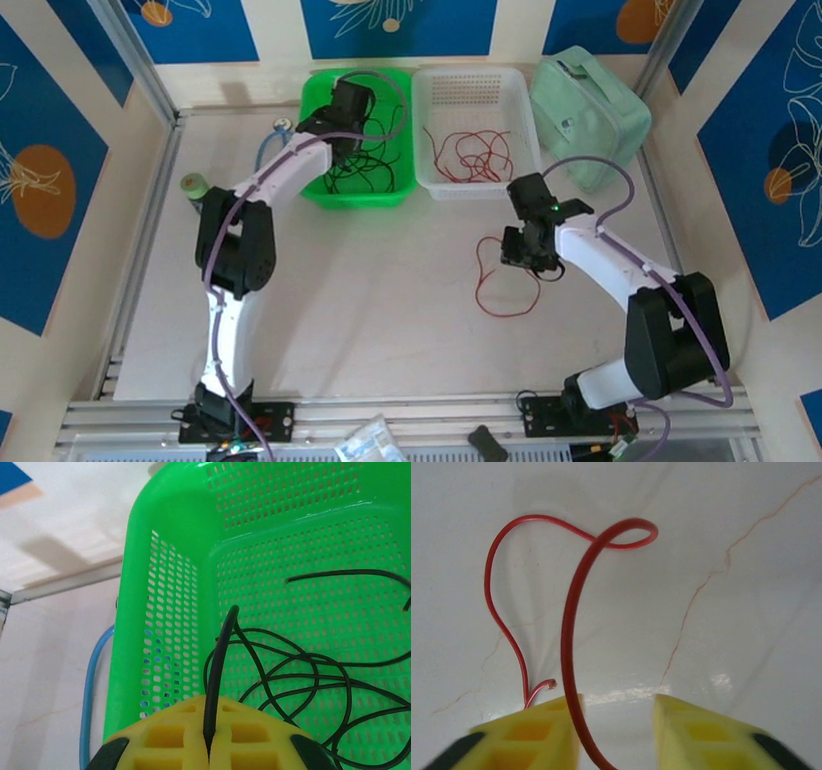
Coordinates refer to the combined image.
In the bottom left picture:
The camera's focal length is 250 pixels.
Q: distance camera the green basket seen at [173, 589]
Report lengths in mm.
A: That's 228 millimeters.
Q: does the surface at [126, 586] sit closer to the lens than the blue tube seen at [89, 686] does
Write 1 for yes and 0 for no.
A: 1
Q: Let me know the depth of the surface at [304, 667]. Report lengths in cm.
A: Close to 21.0 centimeters.
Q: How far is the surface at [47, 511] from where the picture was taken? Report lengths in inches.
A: The camera is 11.4 inches from the surface at [47, 511].
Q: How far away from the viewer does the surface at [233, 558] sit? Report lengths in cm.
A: The depth is 27.5 centimeters.
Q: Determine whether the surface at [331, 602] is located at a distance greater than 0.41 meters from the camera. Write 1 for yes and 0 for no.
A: 0
